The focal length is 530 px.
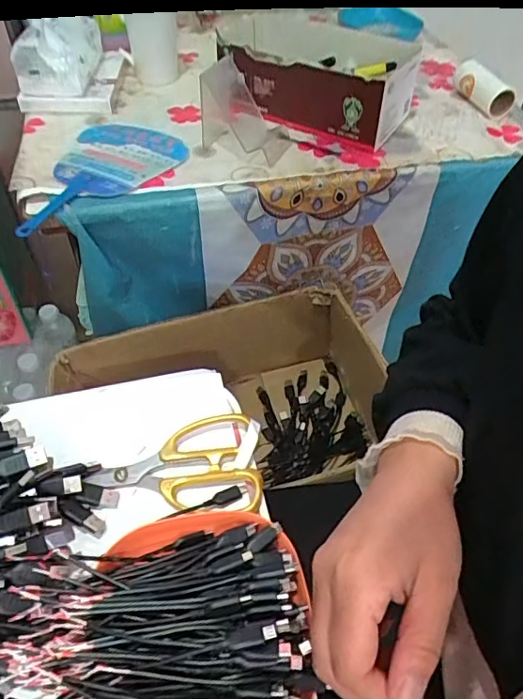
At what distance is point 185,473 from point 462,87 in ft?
2.320

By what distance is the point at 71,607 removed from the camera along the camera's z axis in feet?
1.030

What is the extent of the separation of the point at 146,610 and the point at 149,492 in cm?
10.8

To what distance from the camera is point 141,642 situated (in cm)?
30.7

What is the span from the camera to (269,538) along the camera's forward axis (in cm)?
36.2

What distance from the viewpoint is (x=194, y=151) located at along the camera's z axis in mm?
692

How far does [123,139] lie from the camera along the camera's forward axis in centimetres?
68.1

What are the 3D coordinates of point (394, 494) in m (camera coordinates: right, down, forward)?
(0.074, 0.080, 0.295)

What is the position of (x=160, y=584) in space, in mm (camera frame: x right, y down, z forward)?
(-63, 146, 332)

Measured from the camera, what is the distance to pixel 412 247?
781mm

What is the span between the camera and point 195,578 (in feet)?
1.102

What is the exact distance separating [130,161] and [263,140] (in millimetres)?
172

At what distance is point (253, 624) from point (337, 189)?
20.61 inches

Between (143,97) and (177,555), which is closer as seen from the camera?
(177,555)

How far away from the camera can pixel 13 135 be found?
2.409 ft

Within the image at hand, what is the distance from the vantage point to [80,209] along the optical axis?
610 mm

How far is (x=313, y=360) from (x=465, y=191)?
348mm

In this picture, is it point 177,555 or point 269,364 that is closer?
point 177,555

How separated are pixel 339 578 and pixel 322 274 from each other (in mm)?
568

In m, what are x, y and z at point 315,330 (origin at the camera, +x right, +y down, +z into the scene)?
(0.084, -0.030, 0.830)

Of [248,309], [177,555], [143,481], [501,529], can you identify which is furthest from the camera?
[248,309]

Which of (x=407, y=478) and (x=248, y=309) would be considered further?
(x=248, y=309)

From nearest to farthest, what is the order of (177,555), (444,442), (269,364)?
(444,442), (177,555), (269,364)
